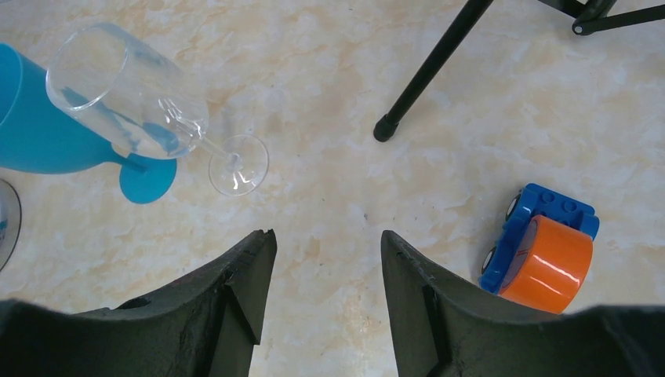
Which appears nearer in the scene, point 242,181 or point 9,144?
point 9,144

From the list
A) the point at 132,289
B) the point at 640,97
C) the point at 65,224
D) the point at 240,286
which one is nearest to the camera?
the point at 240,286

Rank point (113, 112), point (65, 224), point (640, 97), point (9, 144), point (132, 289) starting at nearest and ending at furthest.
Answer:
point (113, 112)
point (9, 144)
point (640, 97)
point (132, 289)
point (65, 224)

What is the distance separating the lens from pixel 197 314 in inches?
2.69

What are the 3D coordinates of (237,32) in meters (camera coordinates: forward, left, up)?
(0.408, 0.116, 0.191)

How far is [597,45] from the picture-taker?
1.003ft

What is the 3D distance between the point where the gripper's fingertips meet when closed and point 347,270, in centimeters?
16.6

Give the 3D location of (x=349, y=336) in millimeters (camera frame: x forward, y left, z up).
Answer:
(291, -14, -125)

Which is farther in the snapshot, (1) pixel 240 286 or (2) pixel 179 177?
(2) pixel 179 177

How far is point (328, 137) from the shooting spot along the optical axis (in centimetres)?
34.4

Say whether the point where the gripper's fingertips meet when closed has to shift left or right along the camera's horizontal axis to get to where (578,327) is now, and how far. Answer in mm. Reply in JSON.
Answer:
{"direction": "right", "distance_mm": 30}

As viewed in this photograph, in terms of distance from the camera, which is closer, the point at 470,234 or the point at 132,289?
the point at 470,234

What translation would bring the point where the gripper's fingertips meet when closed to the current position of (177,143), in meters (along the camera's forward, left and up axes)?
(0.090, 0.106, 0.054)

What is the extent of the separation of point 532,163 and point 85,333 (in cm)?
32.6

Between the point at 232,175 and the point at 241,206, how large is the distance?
37mm

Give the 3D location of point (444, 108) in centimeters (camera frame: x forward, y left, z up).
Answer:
(32.4, -10.7, 7.8)

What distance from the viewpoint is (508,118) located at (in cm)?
30.7

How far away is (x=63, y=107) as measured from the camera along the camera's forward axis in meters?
0.189

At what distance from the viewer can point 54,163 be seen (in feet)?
0.865

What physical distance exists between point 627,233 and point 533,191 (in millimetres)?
81

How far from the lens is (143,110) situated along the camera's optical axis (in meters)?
0.204

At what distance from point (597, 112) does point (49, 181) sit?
23.61 inches

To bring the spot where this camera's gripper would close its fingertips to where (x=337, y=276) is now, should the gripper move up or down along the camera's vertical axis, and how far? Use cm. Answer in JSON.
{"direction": "down", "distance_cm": 5.7}

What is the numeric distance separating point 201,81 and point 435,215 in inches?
12.13

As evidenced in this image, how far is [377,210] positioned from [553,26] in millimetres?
243

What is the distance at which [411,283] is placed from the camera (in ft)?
0.312

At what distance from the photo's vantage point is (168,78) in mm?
216
